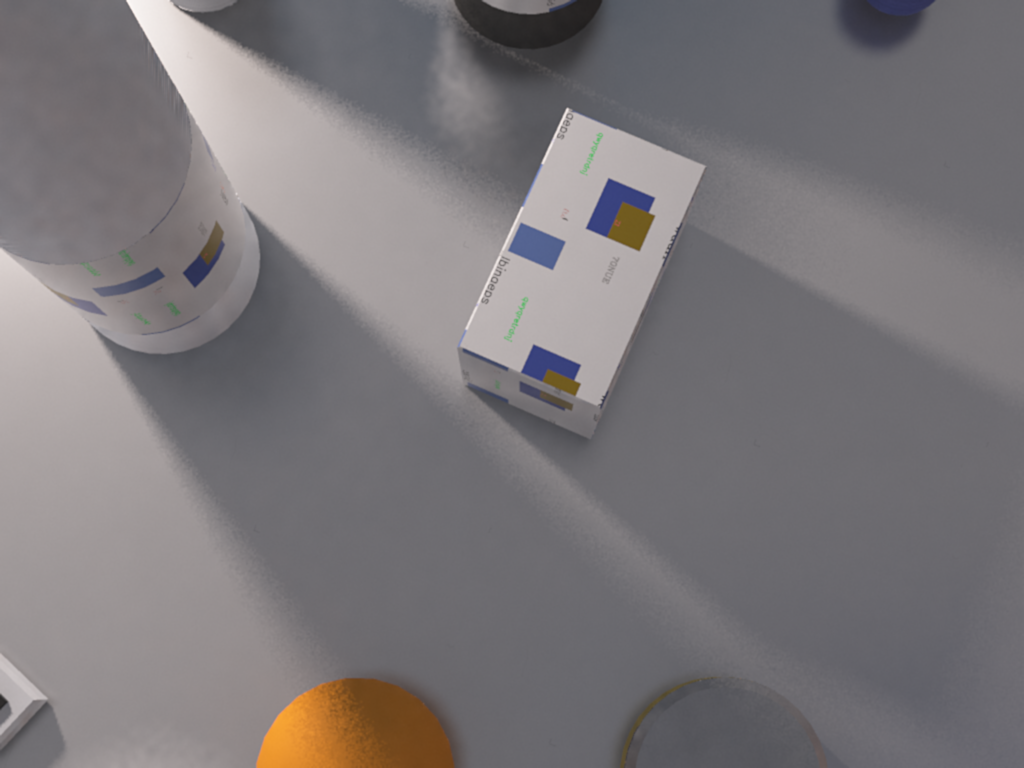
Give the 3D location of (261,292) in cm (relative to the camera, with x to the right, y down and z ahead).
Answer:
(-11.5, -4.2, 71.1)

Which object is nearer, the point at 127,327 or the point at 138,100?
the point at 138,100

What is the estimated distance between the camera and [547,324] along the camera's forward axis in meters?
0.626

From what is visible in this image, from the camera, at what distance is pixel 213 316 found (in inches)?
26.78

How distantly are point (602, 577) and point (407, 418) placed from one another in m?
0.113

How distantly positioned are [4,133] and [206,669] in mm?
298

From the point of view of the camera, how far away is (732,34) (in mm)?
735

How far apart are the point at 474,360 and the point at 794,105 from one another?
21.3 cm

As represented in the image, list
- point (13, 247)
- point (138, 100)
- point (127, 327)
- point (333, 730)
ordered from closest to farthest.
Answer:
point (138, 100) < point (13, 247) < point (333, 730) < point (127, 327)

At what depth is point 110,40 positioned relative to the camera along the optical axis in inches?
18.65

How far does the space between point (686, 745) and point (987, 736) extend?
0.140 m

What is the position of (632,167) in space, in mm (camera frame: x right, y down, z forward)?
(50, -89, 639)

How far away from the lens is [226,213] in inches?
24.83

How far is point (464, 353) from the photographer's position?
0.631 m

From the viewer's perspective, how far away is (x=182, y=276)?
2.014 feet

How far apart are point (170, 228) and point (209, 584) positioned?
18.8 centimetres

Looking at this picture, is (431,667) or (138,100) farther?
(431,667)

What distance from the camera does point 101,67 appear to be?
1.542ft

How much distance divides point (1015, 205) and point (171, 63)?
0.401 meters

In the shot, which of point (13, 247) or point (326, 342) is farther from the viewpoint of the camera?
point (326, 342)

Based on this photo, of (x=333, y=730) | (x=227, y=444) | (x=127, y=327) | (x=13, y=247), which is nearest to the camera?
(x=13, y=247)

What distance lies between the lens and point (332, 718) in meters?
0.609

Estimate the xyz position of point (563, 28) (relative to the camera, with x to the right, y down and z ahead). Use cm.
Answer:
(2.4, -16.5, 71.8)
